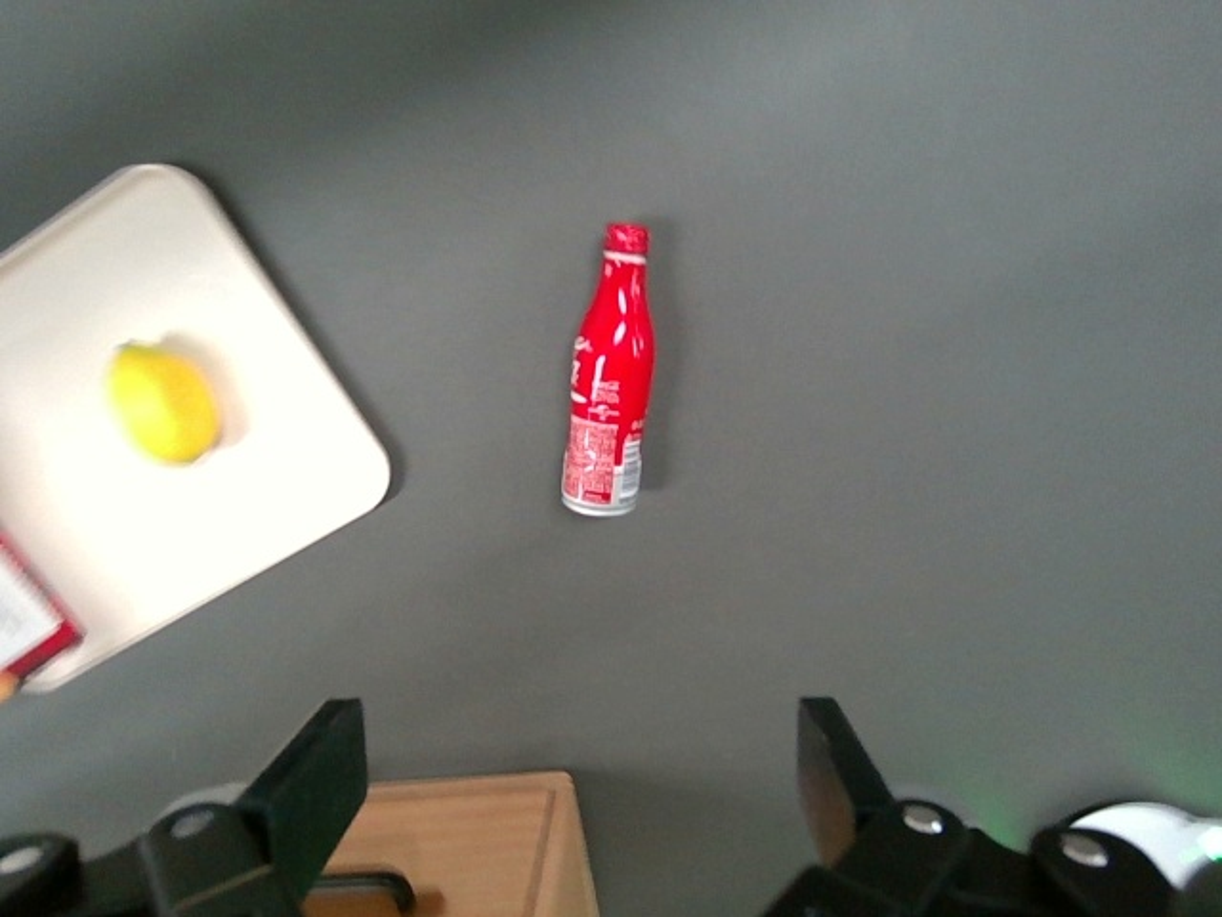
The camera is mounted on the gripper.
Does the bottle at pixel (613, 348) measure less than 0.9 inches from side to side? (Y/N)

N

Can u tell how long the bottle at pixel (613, 348) is

Around 7.0 inches

